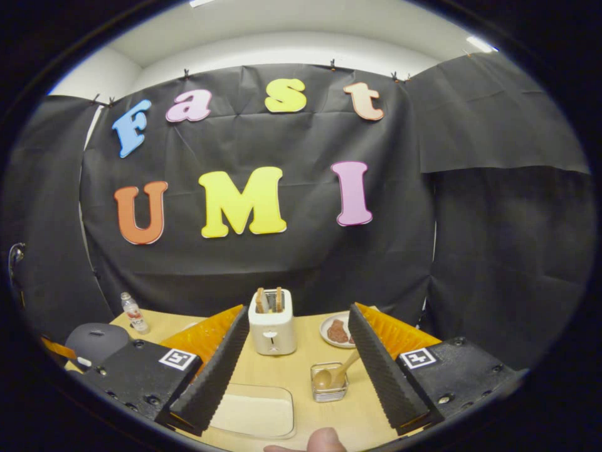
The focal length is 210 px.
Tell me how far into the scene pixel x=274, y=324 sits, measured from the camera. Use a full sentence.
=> Looking through the camera, pixel x=274, y=324 is about 45.2 centimeters away.
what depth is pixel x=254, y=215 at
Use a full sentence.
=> Along the camera's viewing axis, pixel x=254, y=215 is 80.3 centimeters out.
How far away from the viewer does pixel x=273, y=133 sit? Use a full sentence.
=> Pixel x=273, y=133 lies at roughly 81.2 centimeters from the camera.
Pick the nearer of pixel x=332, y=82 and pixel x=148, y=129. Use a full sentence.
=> In the depth comparison of pixel x=332, y=82 and pixel x=148, y=129, the closer one is pixel x=148, y=129.
